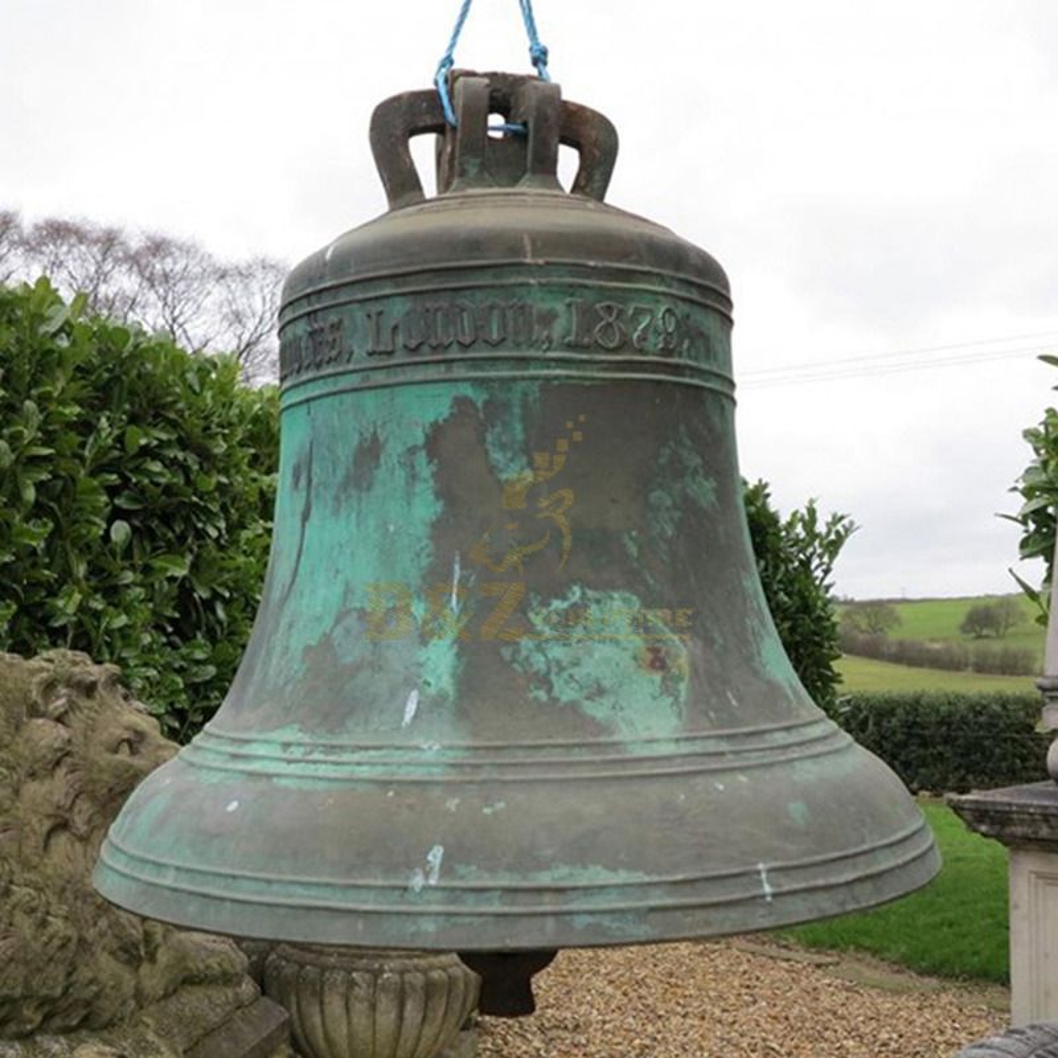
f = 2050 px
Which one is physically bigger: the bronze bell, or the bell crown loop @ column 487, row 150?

Larger one: the bronze bell.

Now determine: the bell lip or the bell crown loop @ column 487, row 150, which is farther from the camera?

The bell crown loop is more distant.

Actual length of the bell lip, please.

Somewhere around 0.71 m.

